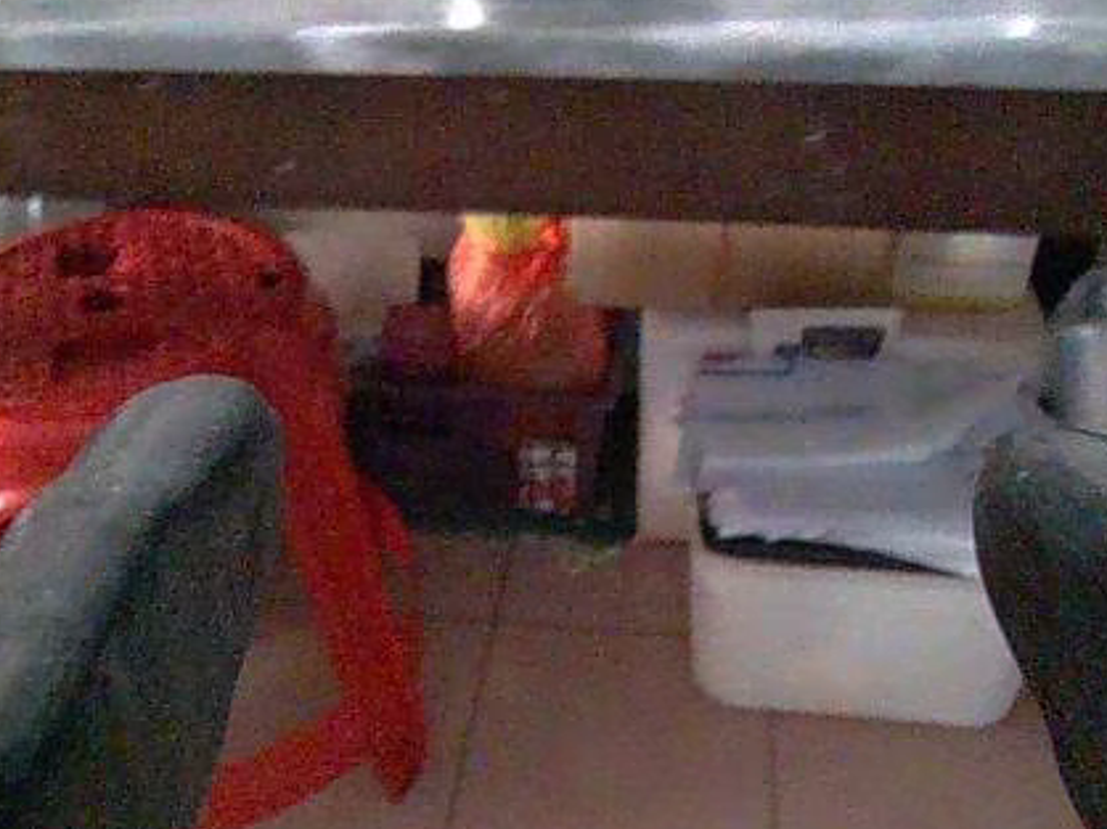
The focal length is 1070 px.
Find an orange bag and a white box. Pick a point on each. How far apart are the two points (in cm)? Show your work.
Orange bag: pixel (525, 329), depth ~ 107.8 cm
White box: pixel (795, 639), depth ~ 92.1 cm
Gap in the image plane ~ 36.2 cm
Depth gap = 107.8 - 92.1 = 15.7 cm
Total distance = sqrt(gap in the image plane**2 + depth gap**2) = sqrt(36.2**2 + 15.7**2) = 39.5 cm
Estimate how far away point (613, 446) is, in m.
1.16
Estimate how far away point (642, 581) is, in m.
1.14
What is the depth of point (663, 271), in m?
1.01
